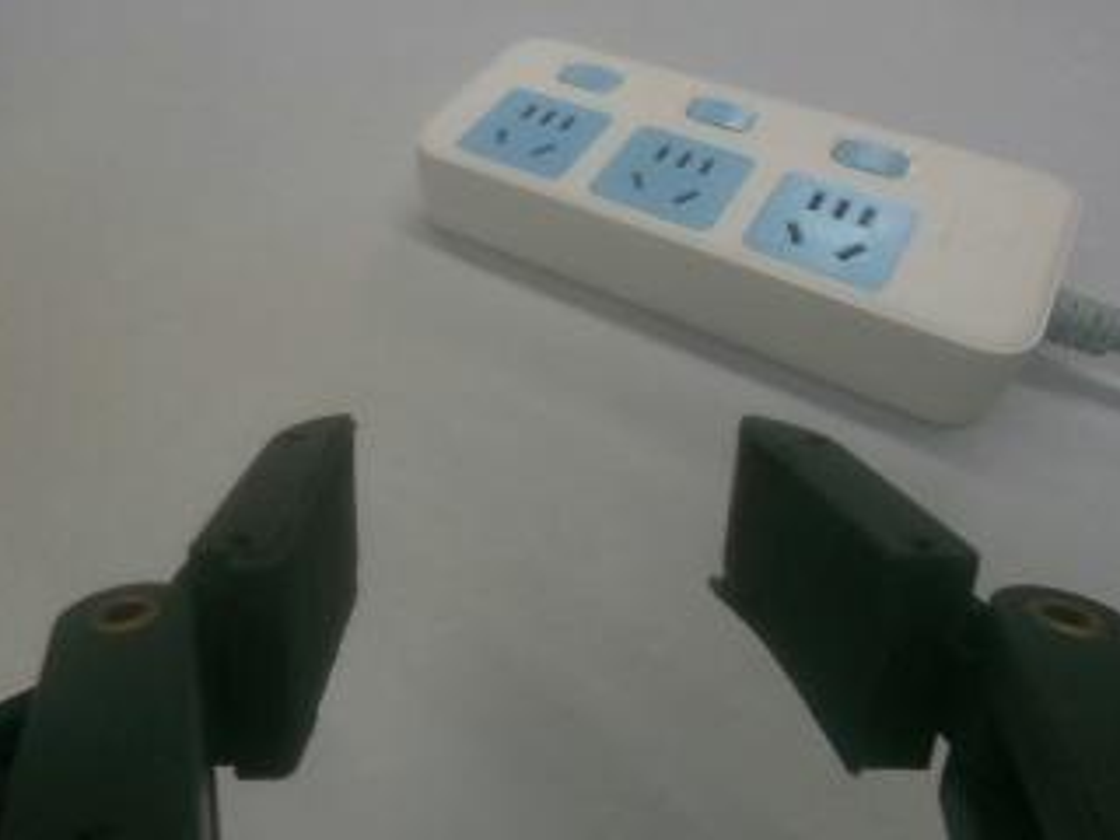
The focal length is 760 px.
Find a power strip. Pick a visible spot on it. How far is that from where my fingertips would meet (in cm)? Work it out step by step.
Where the fingertips would meet: at (535, 464), depth ≈ 11.2 cm
Power strip: at (834, 239), depth ≈ 18.3 cm
Ahead = object depth - fingertip depth = 18.3 - 11.2 = 7.1 cm
Right of the fingertips ≈ 7.8 cm
Down from the fingertips ≈ -5.0 cm
Distance = sqrt(ahead^2 + right^2 + down^2) = sqrt(7.1^2 + 7.8^2 + (-5.0)^2) = 11.7 cm
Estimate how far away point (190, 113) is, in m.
0.283
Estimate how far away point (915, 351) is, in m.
0.172
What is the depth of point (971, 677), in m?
0.067
